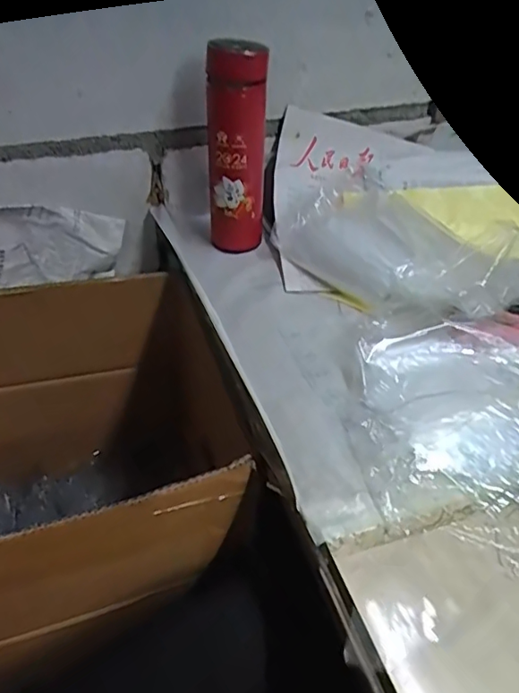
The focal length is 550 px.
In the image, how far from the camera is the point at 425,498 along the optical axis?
0.444m

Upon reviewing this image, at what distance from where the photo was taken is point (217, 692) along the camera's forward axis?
1.602 feet

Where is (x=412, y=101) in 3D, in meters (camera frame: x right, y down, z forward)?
(0.229, -0.364, 0.823)

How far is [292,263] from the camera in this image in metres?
0.676

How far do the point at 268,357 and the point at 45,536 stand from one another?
25.4 centimetres

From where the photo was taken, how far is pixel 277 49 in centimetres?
69.6

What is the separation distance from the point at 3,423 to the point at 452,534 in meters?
0.631

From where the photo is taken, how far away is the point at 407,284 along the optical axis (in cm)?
59.1

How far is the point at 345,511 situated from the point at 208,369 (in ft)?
1.356

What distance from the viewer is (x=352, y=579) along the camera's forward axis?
1.278ft

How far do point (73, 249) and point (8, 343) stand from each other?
0.503 ft

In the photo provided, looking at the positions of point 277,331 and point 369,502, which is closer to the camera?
point 369,502

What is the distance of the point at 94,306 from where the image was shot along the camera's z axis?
717 mm

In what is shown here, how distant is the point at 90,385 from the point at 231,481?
38.7 cm

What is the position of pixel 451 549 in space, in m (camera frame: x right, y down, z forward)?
(0.144, 0.152, 0.414)

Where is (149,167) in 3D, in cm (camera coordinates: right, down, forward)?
(-15.1, -24.5, 76.0)

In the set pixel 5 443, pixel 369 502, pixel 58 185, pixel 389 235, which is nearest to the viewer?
pixel 369 502

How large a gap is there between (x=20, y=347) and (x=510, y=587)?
628 millimetres

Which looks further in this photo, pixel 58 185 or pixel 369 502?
pixel 58 185

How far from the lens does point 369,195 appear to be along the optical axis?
763 millimetres

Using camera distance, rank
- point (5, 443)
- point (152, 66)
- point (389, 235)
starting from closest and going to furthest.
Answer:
point (389, 235) → point (5, 443) → point (152, 66)

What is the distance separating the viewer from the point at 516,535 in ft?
1.392

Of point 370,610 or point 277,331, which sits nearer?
point 370,610
